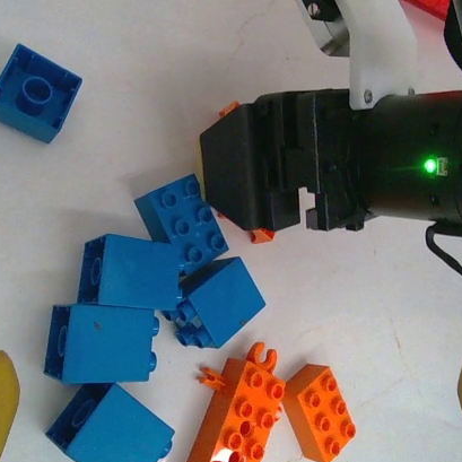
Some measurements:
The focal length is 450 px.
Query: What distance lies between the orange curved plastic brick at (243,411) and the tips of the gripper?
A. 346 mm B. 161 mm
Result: B
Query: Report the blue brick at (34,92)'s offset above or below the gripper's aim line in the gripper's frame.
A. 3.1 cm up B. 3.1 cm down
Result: A
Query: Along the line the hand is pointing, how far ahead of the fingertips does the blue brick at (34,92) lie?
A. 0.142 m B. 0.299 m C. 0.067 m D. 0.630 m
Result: A
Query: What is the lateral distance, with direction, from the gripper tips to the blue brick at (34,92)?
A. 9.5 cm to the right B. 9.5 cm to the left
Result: B
